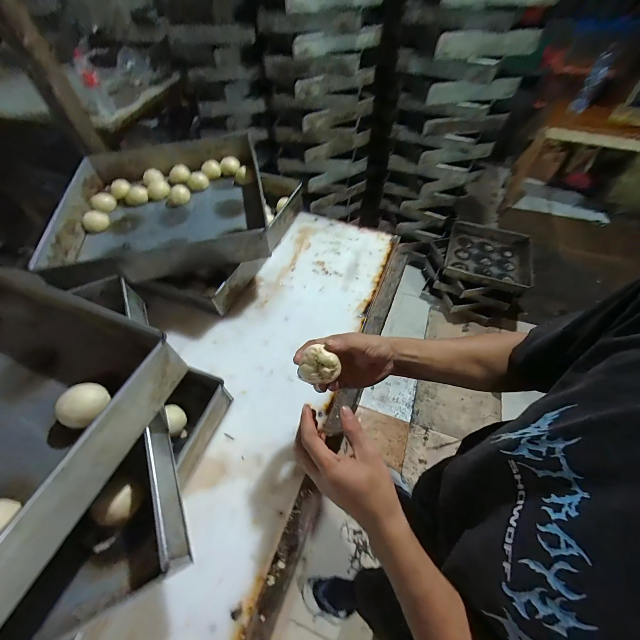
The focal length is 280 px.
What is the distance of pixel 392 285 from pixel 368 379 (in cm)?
33.0

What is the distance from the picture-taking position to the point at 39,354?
377 mm

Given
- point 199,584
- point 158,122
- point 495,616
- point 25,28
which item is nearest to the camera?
point 495,616

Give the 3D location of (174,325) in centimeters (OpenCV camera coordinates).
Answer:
(-29.0, 1.1, 56.6)

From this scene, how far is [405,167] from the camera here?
4.958 feet

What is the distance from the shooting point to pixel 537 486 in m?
0.236

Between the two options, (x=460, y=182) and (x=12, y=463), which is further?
(x=460, y=182)

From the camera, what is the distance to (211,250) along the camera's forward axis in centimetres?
52.9

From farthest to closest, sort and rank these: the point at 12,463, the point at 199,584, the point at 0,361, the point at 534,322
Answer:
the point at 534,322 → the point at 0,361 → the point at 199,584 → the point at 12,463

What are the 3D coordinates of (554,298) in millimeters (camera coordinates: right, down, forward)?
(1454, -134, 1752)

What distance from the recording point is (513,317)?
5.753 ft

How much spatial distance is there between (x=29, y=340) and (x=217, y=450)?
299 millimetres

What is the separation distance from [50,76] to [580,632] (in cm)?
196.7

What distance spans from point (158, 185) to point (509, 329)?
195.7cm

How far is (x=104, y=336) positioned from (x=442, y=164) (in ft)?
5.445

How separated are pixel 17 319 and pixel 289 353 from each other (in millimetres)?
400

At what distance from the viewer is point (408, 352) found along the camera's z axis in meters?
0.386

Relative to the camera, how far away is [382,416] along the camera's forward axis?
1.404 metres

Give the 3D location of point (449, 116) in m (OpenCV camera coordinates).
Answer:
(0.609, -0.956, 1.329)

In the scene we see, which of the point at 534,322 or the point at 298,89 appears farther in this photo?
the point at 534,322

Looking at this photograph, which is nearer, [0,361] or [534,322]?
[0,361]

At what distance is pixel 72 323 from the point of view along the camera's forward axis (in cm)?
39.3

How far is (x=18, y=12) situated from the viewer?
0.991 metres
